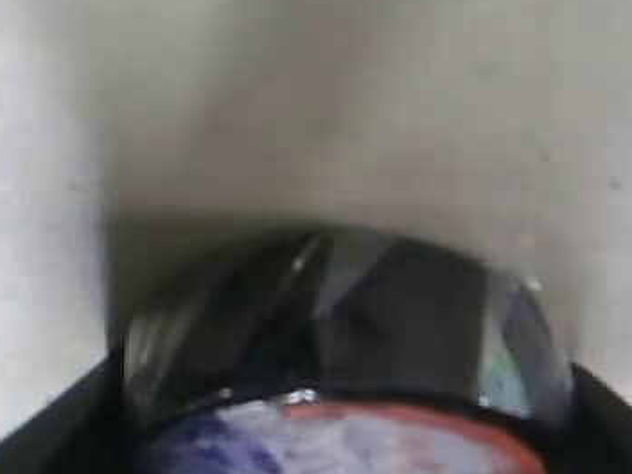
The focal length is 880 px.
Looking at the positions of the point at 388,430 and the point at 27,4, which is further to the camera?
the point at 388,430

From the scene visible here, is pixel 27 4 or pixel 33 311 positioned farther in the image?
pixel 33 311

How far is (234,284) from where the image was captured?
94 millimetres

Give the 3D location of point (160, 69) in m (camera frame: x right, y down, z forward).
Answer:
(-0.013, -0.014, 0.073)

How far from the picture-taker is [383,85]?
0.245 ft

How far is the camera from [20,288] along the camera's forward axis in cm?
10.7

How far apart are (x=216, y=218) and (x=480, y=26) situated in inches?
1.46

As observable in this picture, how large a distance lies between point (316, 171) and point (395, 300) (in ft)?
0.052

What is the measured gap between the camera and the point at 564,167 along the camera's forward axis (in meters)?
0.084

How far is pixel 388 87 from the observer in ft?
0.245

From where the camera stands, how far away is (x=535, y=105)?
7.6 centimetres

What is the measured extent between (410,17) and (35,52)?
3.1 cm

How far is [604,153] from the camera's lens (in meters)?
0.082

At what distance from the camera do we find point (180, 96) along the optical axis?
76mm

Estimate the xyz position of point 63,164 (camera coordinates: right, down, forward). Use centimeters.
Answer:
(-2.4, -0.7, 8.5)

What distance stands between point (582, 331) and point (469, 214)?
32 mm

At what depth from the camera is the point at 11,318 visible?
0.375ft

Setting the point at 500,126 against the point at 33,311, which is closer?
the point at 500,126

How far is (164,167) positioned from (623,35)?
0.142 feet

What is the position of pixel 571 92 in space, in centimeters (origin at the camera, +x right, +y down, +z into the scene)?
(2.2, -1.2, 7.5)

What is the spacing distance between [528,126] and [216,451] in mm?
48
